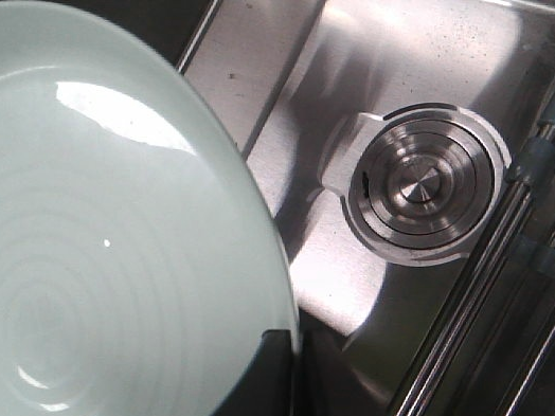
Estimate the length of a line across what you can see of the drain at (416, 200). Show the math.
Physical span ≈ 13.9 cm
Opposite edges: (387, 258), (464, 111)
Span in the image = √((464 − 387)² + (258 − 111)²) = 166 px
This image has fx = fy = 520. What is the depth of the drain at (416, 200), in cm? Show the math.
Depth = focal length × physical span ÷ span in the image = 520 × 13.9 ÷ 166 = 43.5 cm
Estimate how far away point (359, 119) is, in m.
0.469
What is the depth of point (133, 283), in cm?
15.0
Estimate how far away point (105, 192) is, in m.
0.150
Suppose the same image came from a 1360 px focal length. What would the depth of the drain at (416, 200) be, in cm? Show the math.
Depth = focal length × physical span ÷ span in the image = 1360 × 13.9 ÷ 166 = 113.9 cm
